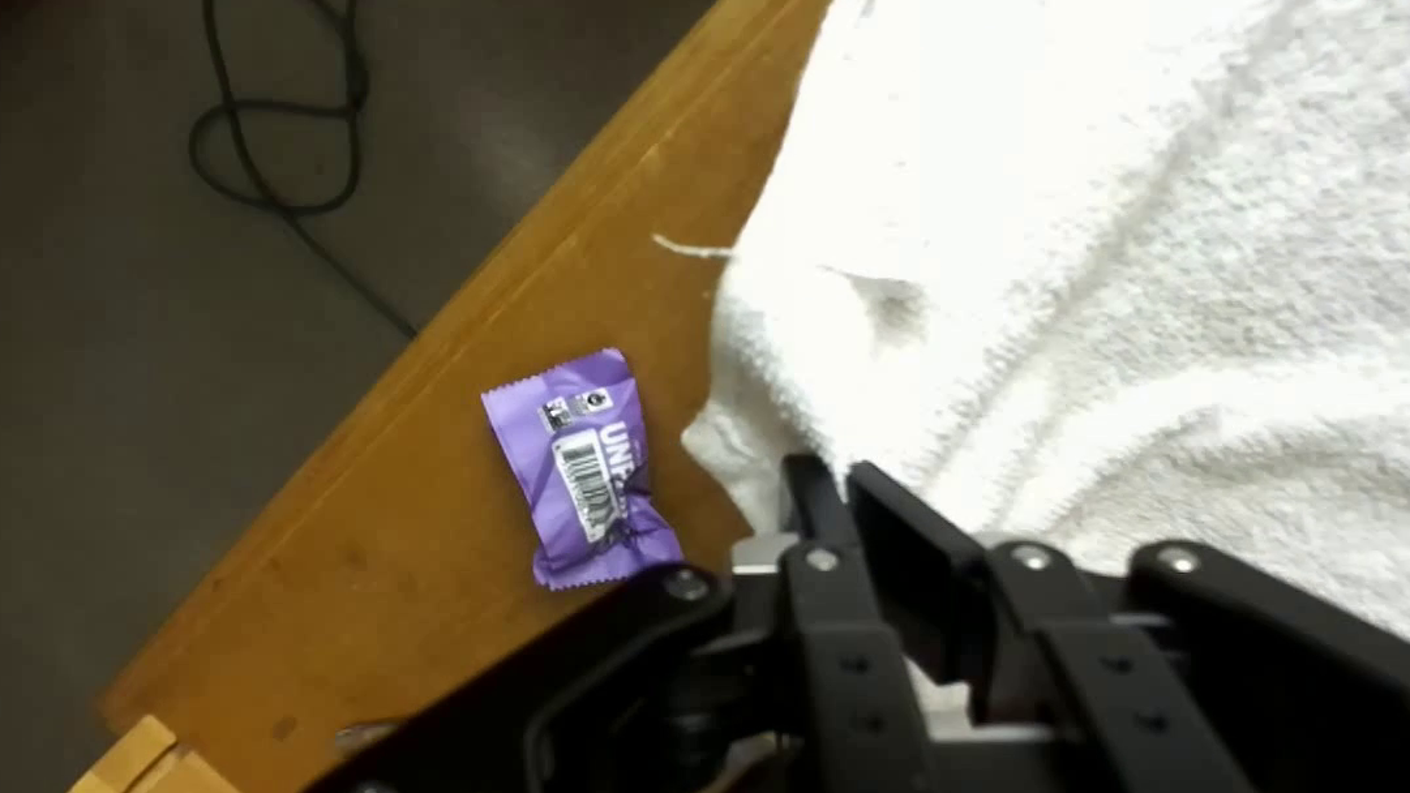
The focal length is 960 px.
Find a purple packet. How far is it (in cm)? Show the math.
Pixel: (568, 421)
Edge pixels: (522, 490), (646, 454)
Size in pixels = sqrt((646 - 522)^2 + (490 - 454)^2) = 129 px
Actual size ≈ 3.8 cm
Depth = focal length * actual size / size in pixels = 960 * 3.8 / 129 = 28.3 cm
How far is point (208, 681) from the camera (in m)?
0.42
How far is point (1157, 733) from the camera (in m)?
0.09
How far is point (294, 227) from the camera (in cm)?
127.7
